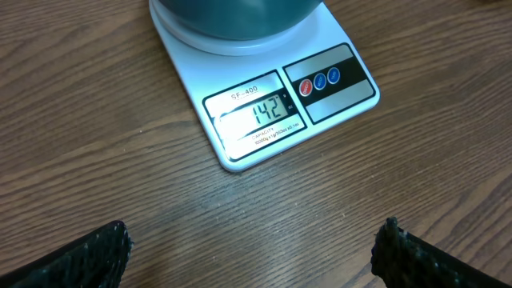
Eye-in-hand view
Q: hmm, the white scale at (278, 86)... left of my hand or right?
A: right
Q: After going 6.8cm forward, am I still short of the display?
A: yep
Q: lateral offset of the display from the end effector's fingertips. Give it in centimetres.
A: left: 1.4
Q: The white scale — how far ahead of the fingertips along the approach axis? Give it in centimetres. Leave out the unit.
A: 14.2
